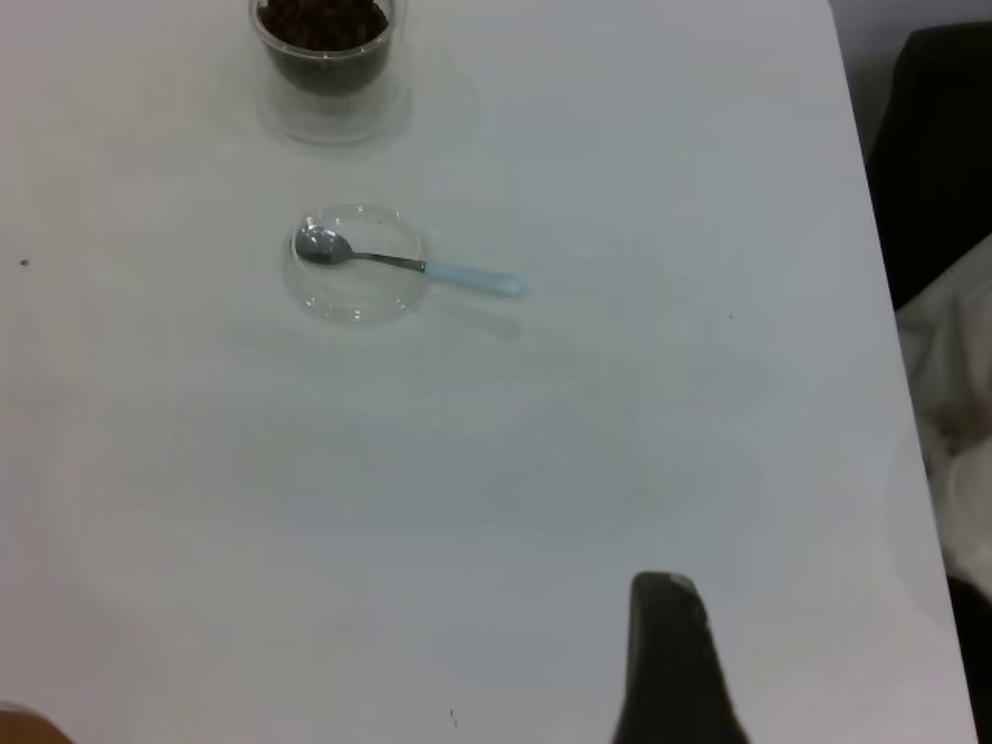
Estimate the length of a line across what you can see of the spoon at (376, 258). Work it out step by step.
Real size ≈ 13.8 cm
Edge pixels: (293, 238), (520, 295)
Apparent size = √((520 − 293)² + (295 − 238)²) = 234 px
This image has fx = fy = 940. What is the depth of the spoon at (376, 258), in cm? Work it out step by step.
Depth = focal length × real size / apparent size = 940 × 13.8 / 234 = 55.4 cm
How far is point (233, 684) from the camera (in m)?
0.437
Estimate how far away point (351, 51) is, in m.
0.544
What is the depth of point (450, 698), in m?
0.443
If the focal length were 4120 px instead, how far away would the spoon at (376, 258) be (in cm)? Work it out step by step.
Depth = focal length × real size / apparent size = 4120 × 13.8 / 234 = 243.0 cm
